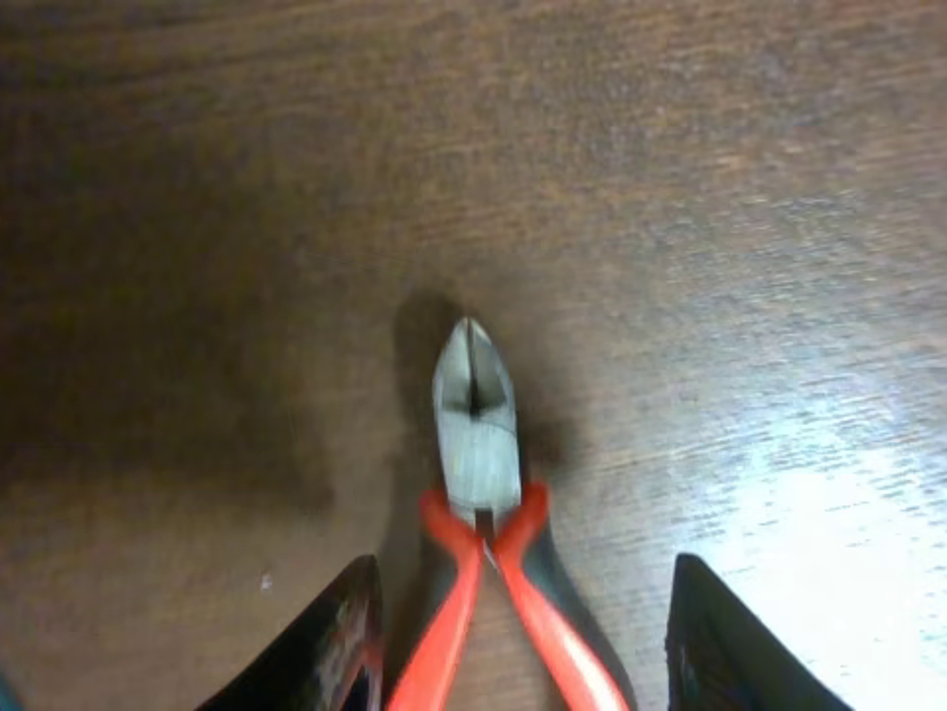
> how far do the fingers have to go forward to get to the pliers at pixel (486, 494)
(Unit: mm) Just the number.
12
